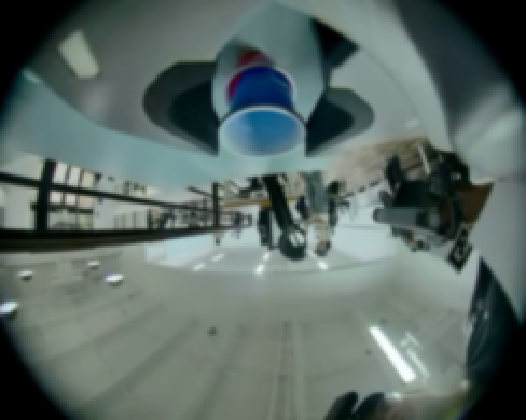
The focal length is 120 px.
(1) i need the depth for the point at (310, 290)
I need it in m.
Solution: 2.52 m.
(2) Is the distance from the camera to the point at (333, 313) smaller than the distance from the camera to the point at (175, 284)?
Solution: Yes.
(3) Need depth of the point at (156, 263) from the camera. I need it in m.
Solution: 3.35 m.
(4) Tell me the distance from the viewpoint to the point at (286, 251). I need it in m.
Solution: 0.59 m.
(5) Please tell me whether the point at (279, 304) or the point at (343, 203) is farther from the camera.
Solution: The point at (343, 203).
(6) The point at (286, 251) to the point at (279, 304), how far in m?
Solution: 2.83 m.
